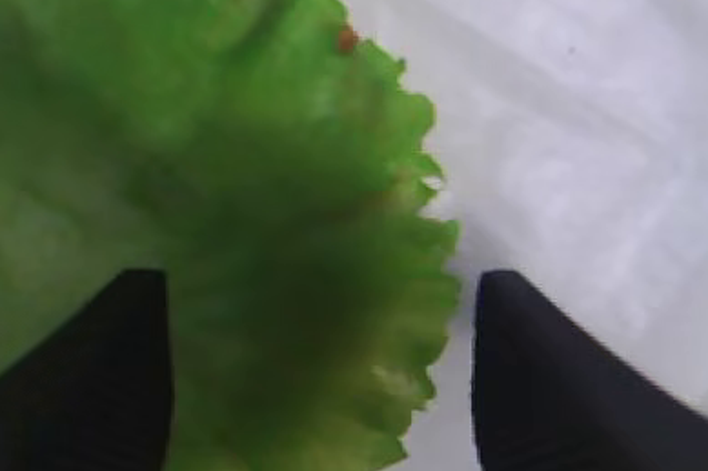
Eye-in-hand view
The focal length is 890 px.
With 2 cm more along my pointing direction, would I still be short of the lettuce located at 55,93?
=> Yes.
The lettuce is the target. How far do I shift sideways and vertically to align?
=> Left by 4.4 cm, up by 2.2 cm.
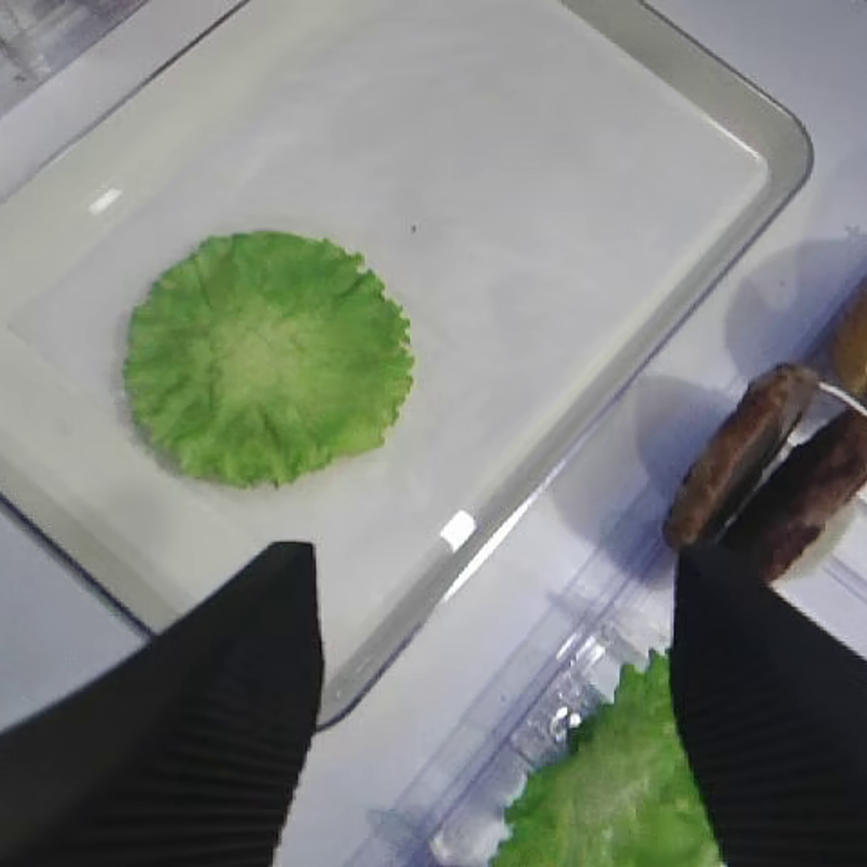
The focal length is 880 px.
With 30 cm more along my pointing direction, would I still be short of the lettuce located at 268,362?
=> No.
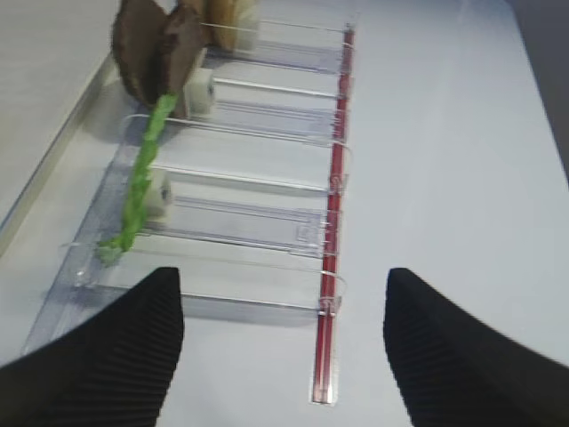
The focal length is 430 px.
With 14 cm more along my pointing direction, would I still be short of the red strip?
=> No.
